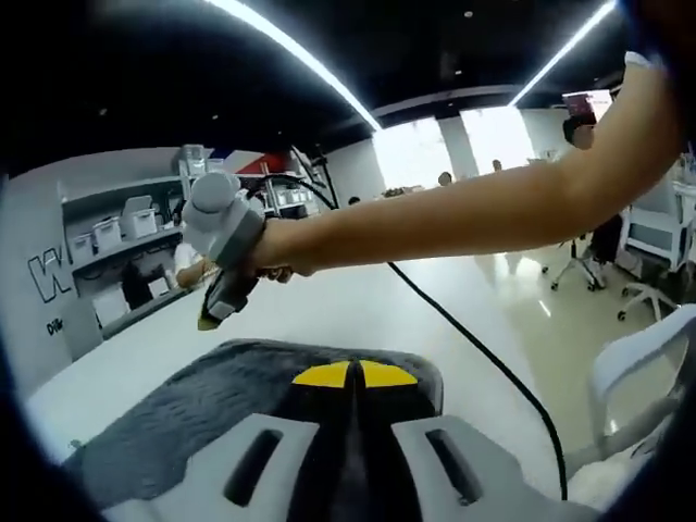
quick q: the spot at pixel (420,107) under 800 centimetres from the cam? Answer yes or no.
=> yes
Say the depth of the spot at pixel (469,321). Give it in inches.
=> 9 inches or so.
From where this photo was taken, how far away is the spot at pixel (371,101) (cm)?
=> That's 360 centimetres.
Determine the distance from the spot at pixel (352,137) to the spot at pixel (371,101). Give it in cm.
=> 128 centimetres
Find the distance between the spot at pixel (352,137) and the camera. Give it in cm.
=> I'd say 482 centimetres.
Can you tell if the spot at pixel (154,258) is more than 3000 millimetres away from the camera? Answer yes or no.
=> no
